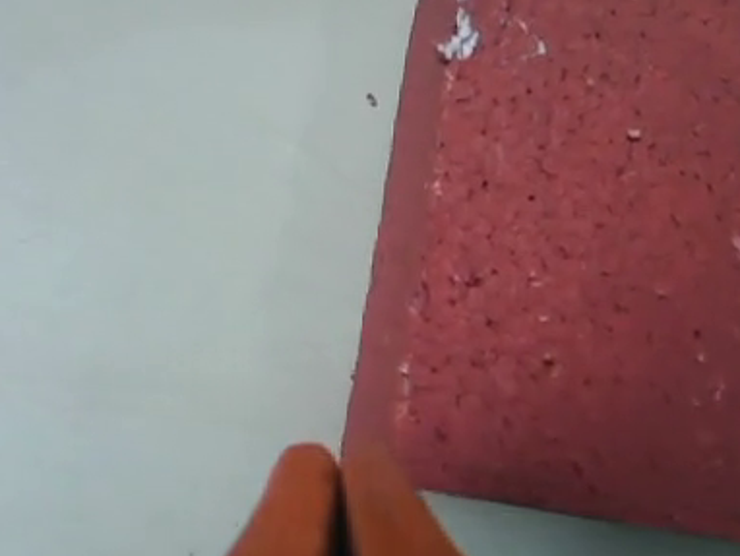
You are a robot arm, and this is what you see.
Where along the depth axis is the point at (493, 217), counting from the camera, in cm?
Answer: Its depth is about 18.5 centimeters.
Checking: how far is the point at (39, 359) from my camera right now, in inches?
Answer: Its depth is about 8.4 inches.
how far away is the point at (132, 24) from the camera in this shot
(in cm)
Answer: About 23.1 centimeters.
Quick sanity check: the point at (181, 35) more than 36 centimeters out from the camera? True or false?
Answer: false
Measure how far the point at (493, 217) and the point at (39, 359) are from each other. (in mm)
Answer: Close to 107 millimeters.
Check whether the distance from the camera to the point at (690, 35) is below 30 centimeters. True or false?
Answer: true
